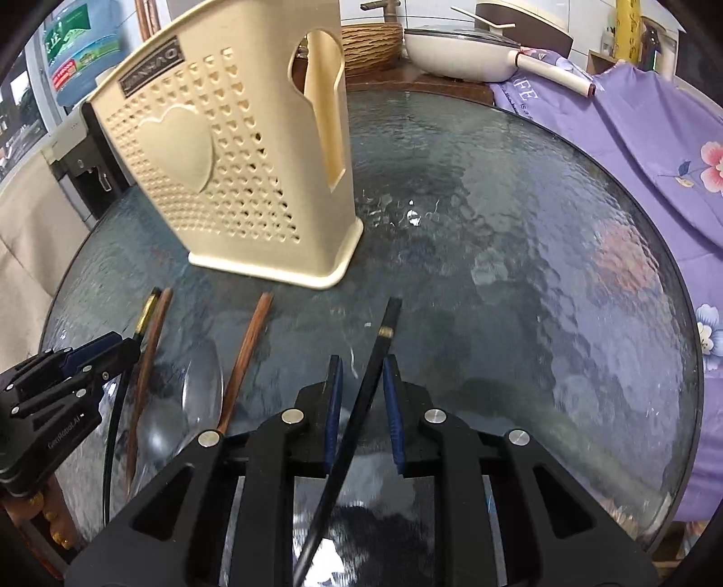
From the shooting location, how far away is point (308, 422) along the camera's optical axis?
0.234 ft

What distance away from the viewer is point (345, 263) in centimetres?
16.8

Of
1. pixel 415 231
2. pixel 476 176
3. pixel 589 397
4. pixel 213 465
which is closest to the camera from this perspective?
pixel 213 465

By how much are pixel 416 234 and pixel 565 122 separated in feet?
1.710

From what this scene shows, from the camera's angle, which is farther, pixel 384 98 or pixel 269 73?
pixel 384 98

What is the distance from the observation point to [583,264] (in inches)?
6.16

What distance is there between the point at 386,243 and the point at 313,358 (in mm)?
89

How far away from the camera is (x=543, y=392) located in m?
0.114

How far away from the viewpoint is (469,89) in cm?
43.8

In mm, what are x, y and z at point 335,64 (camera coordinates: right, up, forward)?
(-12, 102, 94)

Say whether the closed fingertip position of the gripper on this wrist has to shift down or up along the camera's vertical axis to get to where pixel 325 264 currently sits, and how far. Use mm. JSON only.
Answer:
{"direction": "up", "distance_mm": 51}

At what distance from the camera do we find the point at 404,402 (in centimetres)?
8.0

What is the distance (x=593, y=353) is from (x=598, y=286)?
0.185 ft

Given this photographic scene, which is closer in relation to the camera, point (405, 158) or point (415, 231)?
point (415, 231)

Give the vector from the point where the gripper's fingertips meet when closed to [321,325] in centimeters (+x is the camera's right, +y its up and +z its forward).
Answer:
(-2.3, 1.8, 2.2)

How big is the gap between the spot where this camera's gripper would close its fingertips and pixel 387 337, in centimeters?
2.2

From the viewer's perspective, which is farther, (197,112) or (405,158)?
(405,158)

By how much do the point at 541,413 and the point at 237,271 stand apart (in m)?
0.203

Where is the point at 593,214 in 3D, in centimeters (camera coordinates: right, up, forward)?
(22.0, 7.3, 18.8)

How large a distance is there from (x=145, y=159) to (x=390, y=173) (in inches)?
7.79

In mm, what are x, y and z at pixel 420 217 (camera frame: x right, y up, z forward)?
(43, 54, 195)

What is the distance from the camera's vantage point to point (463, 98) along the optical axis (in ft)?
1.261

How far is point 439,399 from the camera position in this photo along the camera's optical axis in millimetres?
121

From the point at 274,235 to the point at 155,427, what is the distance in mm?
131

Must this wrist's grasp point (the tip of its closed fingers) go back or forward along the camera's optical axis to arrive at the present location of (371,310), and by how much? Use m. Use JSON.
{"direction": "forward", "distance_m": 0.024}

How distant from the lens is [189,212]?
14.2cm

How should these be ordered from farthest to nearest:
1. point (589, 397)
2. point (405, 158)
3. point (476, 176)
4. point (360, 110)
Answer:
point (360, 110) > point (405, 158) > point (476, 176) > point (589, 397)
